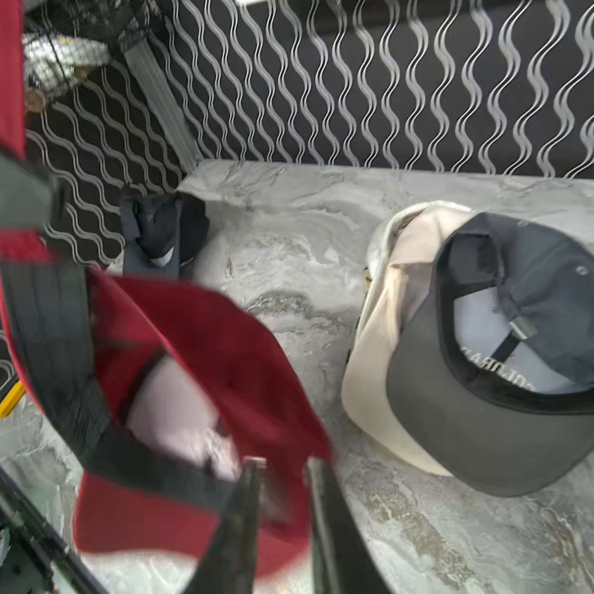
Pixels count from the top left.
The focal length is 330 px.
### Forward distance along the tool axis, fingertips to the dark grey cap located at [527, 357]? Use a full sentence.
The dark grey cap located at [527, 357] lies ahead of the gripper tips, along the gripper axis, by 8.2 inches.

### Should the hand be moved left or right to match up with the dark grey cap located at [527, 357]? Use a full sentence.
In the photo, the dark grey cap located at [527, 357] is found to the right of the gripper.

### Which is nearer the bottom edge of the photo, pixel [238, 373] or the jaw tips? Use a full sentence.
The jaw tips are nearer the bottom of the photo than pixel [238, 373].

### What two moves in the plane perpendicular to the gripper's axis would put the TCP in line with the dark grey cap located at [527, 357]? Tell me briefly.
Shift 9.4 inches right and 4.6 inches down.

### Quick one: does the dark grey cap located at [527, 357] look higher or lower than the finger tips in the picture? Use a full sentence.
In the picture, the dark grey cap located at [527, 357] appears higher than the finger tips.

